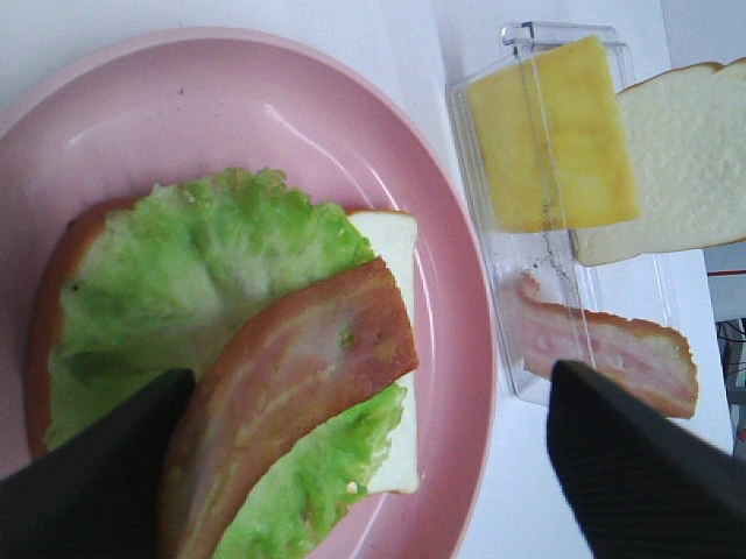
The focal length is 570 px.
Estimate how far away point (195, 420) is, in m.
0.11
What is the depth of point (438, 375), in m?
0.25
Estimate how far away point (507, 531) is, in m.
0.31
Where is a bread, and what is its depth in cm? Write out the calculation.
Position in the image: (684, 115)
Edges: (659, 75), (659, 252)
Size in the image = 252 - 75 = 177 px
Real size ~ 10.3 cm
Depth = focal length * real size / size in the image = 570 * 10.3 / 177 = 33.2 cm
